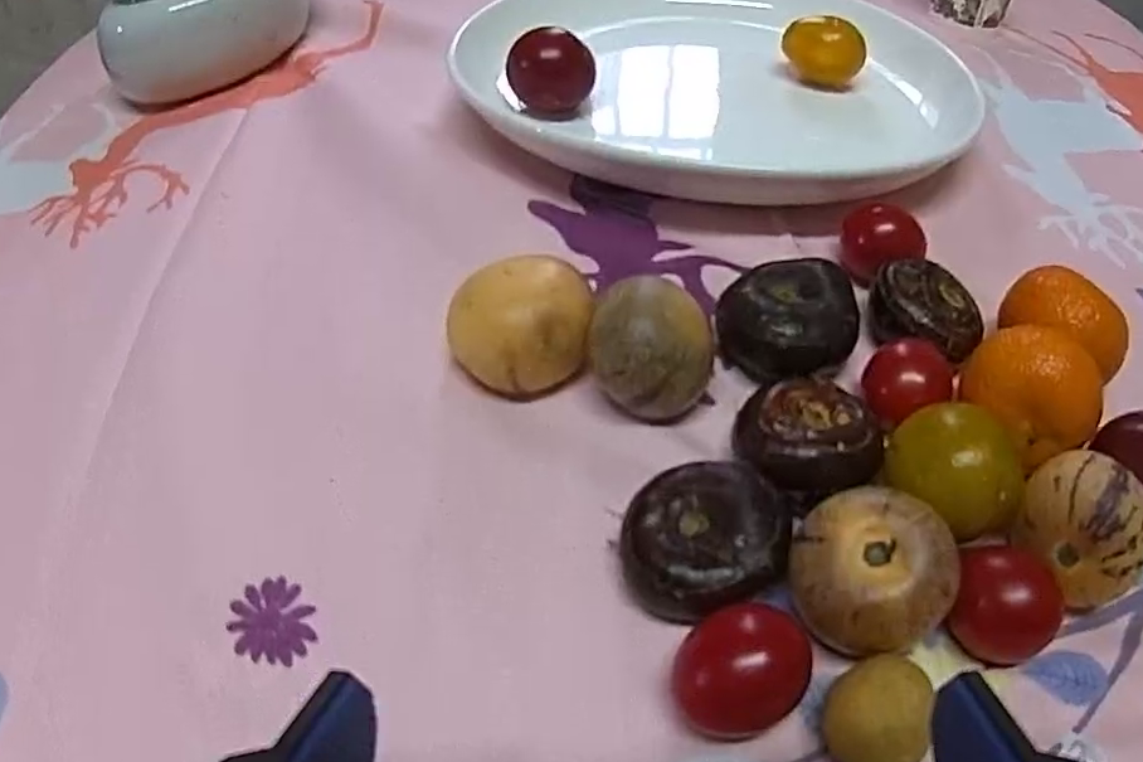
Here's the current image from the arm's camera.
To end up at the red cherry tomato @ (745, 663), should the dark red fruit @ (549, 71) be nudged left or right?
right

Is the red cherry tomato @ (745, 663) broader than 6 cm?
no

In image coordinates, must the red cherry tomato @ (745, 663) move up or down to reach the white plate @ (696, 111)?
up

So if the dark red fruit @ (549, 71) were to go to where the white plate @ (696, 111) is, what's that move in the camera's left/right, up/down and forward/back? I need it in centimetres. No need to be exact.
right by 7 cm, down by 0 cm and forward by 4 cm

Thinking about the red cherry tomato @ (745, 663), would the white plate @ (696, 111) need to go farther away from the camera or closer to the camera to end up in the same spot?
closer

